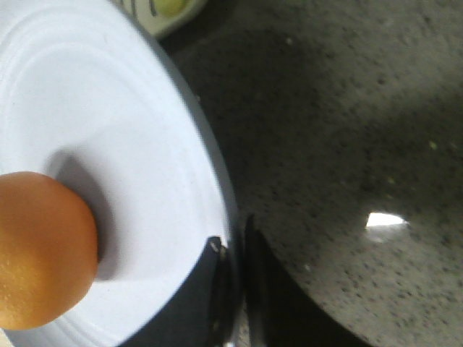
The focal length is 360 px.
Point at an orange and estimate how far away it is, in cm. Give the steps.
Position in the image: (48, 259)
Endpoints: (48, 177), (48, 322)
Apparent span = 322 - 177 = 145 px
Real span ≈ 6.5 cm
Depth = focal length * real span / apparent span = 360 * 6.5 / 145 = 16.1 cm
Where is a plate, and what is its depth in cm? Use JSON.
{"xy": [100, 116], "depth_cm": 15.9}
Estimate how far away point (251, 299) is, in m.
0.077
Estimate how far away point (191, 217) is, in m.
0.143
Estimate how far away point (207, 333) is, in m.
0.065
